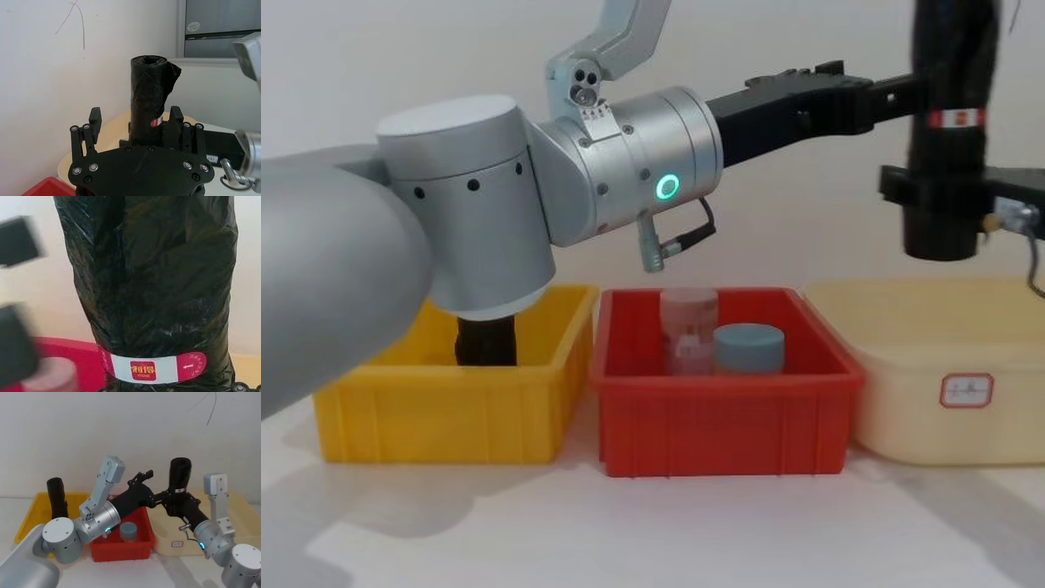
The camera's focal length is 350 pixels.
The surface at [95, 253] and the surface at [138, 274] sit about 0.01m from each other.
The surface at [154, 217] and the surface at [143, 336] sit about 0.03m from each other.
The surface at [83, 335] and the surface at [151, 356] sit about 0.42m from each other.
